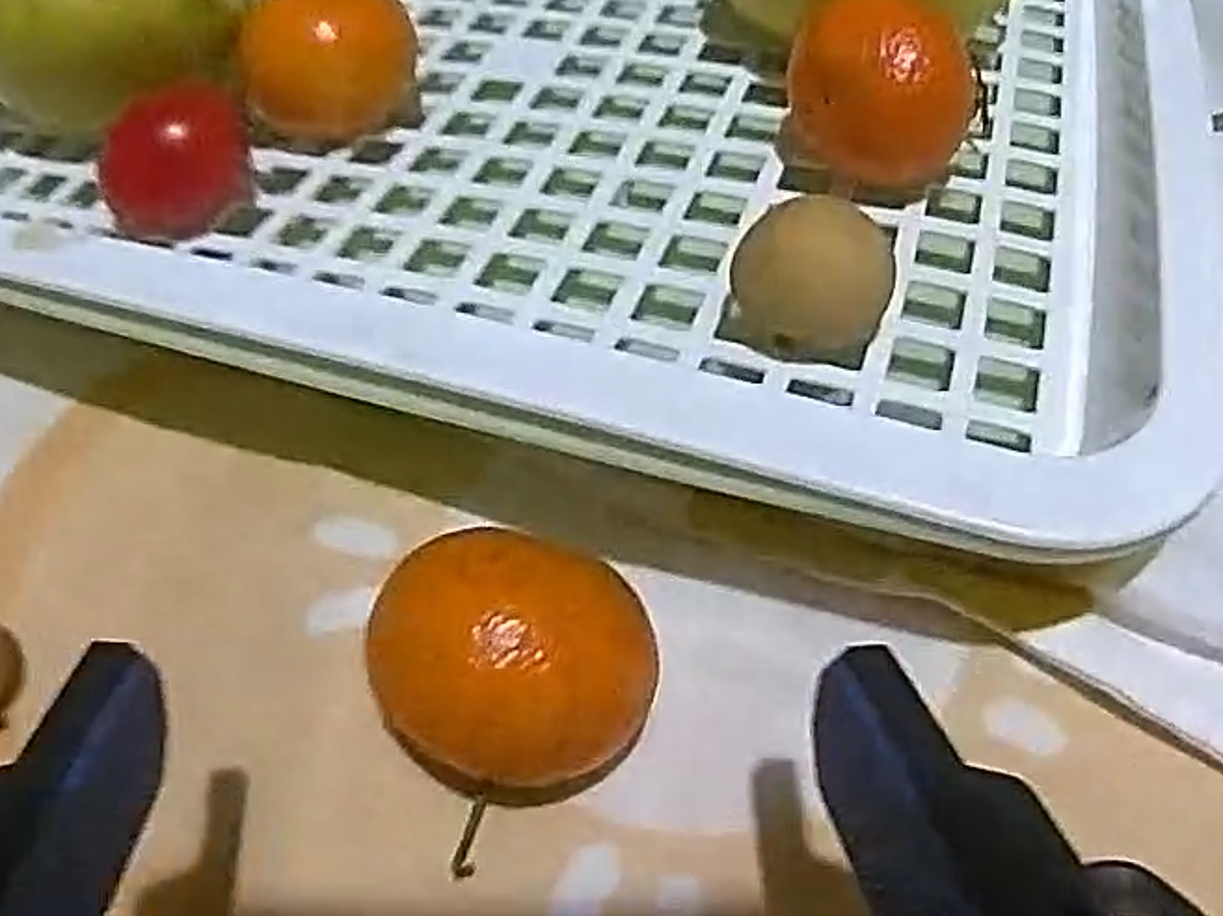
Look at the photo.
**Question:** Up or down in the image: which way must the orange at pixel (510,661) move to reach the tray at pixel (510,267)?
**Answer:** up

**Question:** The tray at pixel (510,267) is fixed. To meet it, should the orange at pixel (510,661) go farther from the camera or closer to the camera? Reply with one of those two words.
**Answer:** farther

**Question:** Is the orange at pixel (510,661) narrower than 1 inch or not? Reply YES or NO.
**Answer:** NO

